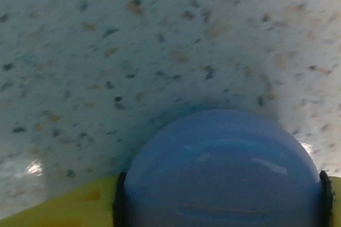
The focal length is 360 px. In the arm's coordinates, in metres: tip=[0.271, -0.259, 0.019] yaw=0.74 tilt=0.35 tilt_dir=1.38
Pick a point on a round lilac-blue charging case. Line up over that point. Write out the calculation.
Round lilac-blue charging case: pixel (220, 202)
Where the gripper would land: (222, 200)
Error right in the image: about -0.005 m
Error up in the image: about 0.008 m
Image right, in the arm's axes = (cos(yaw), sin(yaw)) = (cos(0.74), sin(0.74)) = (0.738, 0.674)
Image up, in the arm's axes = (-sin(yaw), cos(yaw)) = (-0.674, 0.738)
Move = error right * image right + error up * image up = -0.005 * (0.738, 0.674) + 0.008 * (-0.674, 0.738) = (-0.009, 0.003) m
New position = tip + move = (0.271, -0.259) + (-0.009, 0.003) = (0.262, -0.256) m
Distance to move = sqrt((-0.009)^2 + 0.003^2) = 0.009 m
Lined up already (within 0.02 m)? 0.009 < 0.02, so yes
